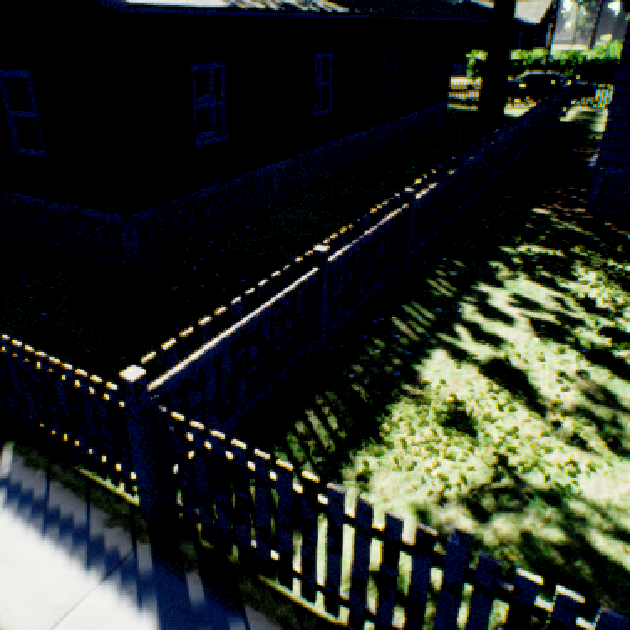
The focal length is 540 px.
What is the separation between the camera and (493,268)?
1023cm

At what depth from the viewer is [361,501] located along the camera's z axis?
139 inches

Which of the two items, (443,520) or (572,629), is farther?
(443,520)

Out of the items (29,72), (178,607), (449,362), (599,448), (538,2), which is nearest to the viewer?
(178,607)

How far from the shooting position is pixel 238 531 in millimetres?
4364

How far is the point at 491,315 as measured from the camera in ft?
28.2

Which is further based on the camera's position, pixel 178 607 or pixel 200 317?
pixel 200 317

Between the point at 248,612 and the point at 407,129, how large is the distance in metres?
20.2

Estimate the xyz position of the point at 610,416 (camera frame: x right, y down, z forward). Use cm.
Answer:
(325, 110, 654)

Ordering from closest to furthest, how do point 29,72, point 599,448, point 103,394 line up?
point 103,394, point 599,448, point 29,72

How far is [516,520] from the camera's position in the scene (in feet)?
16.9

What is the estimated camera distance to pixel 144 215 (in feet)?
31.5

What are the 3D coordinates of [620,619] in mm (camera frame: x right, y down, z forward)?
(1481, 1488, 2975)

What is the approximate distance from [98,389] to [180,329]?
11.1 feet

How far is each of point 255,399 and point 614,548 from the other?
344cm

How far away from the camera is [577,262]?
1058 centimetres

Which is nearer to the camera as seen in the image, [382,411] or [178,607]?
[178,607]

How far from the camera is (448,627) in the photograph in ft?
11.9

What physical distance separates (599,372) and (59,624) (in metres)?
6.58

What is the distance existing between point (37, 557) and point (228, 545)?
1594mm

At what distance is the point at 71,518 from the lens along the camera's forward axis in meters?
4.73

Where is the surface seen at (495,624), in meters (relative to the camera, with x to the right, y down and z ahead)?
(1.28, 2.25, 4.30)

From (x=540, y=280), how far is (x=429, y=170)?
8581 mm
